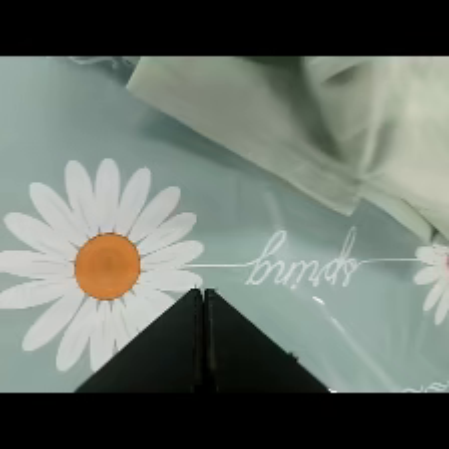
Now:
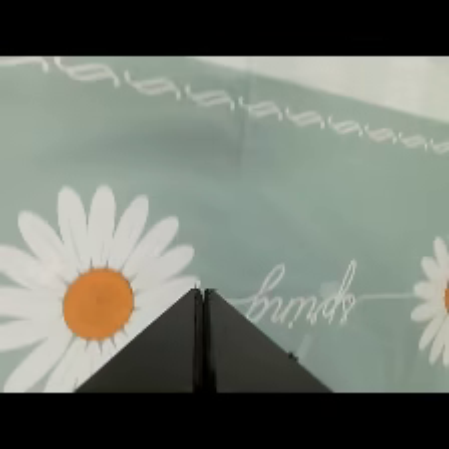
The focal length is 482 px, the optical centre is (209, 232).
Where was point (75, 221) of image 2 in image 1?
[82, 190]
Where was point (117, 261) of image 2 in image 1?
[123, 227]
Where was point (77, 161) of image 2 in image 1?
[82, 134]
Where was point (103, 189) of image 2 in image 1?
[107, 161]
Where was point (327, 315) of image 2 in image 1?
[329, 278]
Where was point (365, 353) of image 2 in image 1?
[369, 315]
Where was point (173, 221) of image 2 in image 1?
[175, 189]
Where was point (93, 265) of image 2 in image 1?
[101, 231]
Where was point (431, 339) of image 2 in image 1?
[436, 302]
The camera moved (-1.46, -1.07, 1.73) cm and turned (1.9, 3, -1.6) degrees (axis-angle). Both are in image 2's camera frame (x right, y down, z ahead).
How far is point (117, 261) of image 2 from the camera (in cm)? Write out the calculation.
Match in image 1: (123, 227)
Lens distortion: small
With the camera's turn undone = (123, 227) rotated by (-1.9, -3, 1.6) degrees = (97, 240)
Parallax in y = 240 - 261 = -21 px
Pixels from centre = 240 - 232 = 8 px
Depth = (focal length × move down - pixels from centre × move ahead) / parallax = (482 × (-1.07) - 8 × 1.73) / (-21) = (-515.74 - 13.84) / (-21) = -529.58 / (-21) = 25.2 cm
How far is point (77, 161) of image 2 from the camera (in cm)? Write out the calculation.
Match in image 1: (82, 134)
Lens distortion: small
With the camera's turn undone = (82, 134) rotated by (-1.9, -3, 1.6) degrees = (58, 145)
Parallax in x = 58 - 77 = -19 px
Pixels from centre = 58 - 209 = -151 px
Depth = (focal length × move right - pixels from centre × move ahead) / parallax = (482 × (-1.46) - (-151) × 1.73) / (-19) = (-703.72 - (-261.23)) / (-19) = -442.49 / (-19) = 23.3 cm
